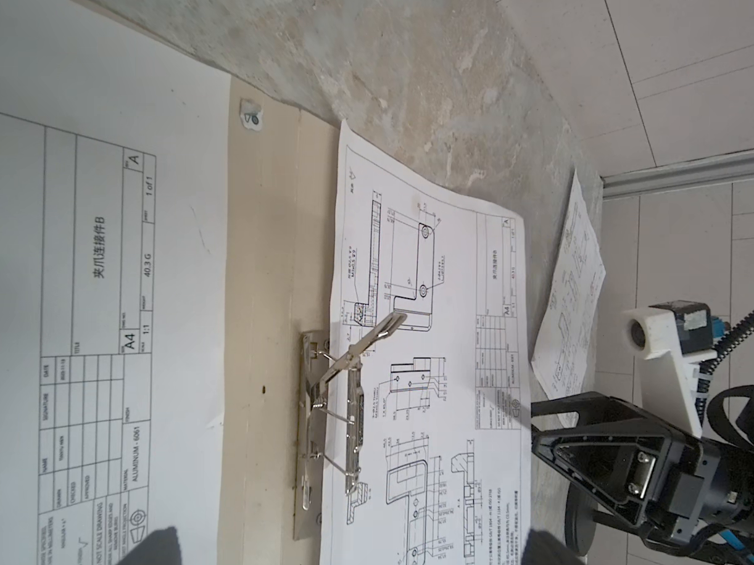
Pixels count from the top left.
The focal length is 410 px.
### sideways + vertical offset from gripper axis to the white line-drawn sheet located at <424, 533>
right: 54 millimetres and down: 185 millimetres

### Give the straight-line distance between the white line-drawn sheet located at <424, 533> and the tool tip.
239 millimetres

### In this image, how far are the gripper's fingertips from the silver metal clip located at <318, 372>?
129 millimetres

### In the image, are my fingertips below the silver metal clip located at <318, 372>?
yes

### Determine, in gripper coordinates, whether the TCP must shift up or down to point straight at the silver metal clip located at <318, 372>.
down

